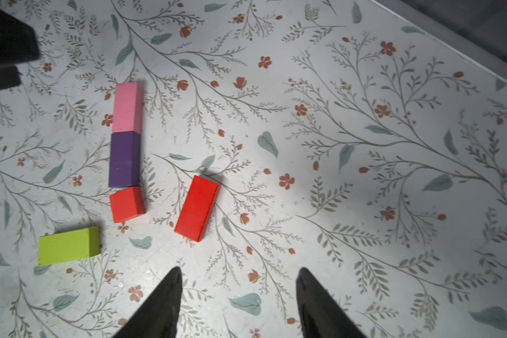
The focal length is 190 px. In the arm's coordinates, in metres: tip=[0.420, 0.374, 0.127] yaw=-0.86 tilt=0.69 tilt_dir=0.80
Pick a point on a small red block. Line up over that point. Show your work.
Small red block: pixel (204, 189)
Spot straight below the gripper: (249, 244)
Offset right in the picture ≈ -0.048 m
Offset up in the picture ≈ 0.053 m
Picture right, in the arm's axes = (cos(yaw), sin(yaw)) = (cos(-0.86), sin(-0.86)) = (0.652, -0.758)
Picture up, in the arm's axes = (-sin(yaw), cos(yaw)) = (0.758, 0.652)
Move = offset right · picture right + offset up · picture up = -0.048 · (0.652, -0.758) + 0.053 · (0.758, 0.652) = (0.009, 0.071) m
Goal = tip + move = (0.420, 0.374) + (0.009, 0.071) = (0.429, 0.445) m
Distance to move = √(0.009² + 0.071²) = 0.072 m
Lined up before the move (within 0.02 m)? 0.072 ≥ 0.02, so no
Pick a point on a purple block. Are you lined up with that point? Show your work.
Purple block: pixel (126, 141)
Spot straight below the gripper: (249, 244)
Offset right in the picture ≈ -0.143 m
Offset up in the picture ≈ 0.106 m
Picture right, in the arm's axes = (cos(yaw), sin(yaw)) = (cos(-0.86), sin(-0.86)) = (0.652, -0.758)
Picture up, in the arm's axes = (-sin(yaw), cos(yaw)) = (0.758, 0.652)
Move = offset right · picture right + offset up · picture up = -0.143 · (0.652, -0.758) + 0.106 · (0.758, 0.652) = (-0.013, 0.178) m
Goal = tip + move = (0.420, 0.374) + (-0.013, 0.178) = (0.407, 0.552) m
Distance to move = √((-0.013)² + 0.178²) = 0.178 m
Lined up (within 0.02 m)? 0.178 ≥ 0.02, so no
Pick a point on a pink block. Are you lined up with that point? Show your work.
Pink block: pixel (130, 92)
Spot straight below the gripper: (249, 244)
Offset right in the picture ≈ -0.145 m
Offset up in the picture ≈ 0.163 m
Picture right, in the arm's axes = (cos(yaw), sin(yaw)) = (cos(-0.86), sin(-0.86)) = (0.652, -0.758)
Picture up, in the arm's axes = (-sin(yaw), cos(yaw)) = (0.758, 0.652)
Move = offset right · picture right + offset up · picture up = -0.145 · (0.652, -0.758) + 0.163 · (0.758, 0.652) = (0.029, 0.216) m
Goal = tip + move = (0.420, 0.374) + (0.029, 0.216) = (0.449, 0.590) m
Distance to move = √(0.029² + 0.216²) = 0.218 m
Lined up (within 0.02 m)? 0.218 ≥ 0.02, so no
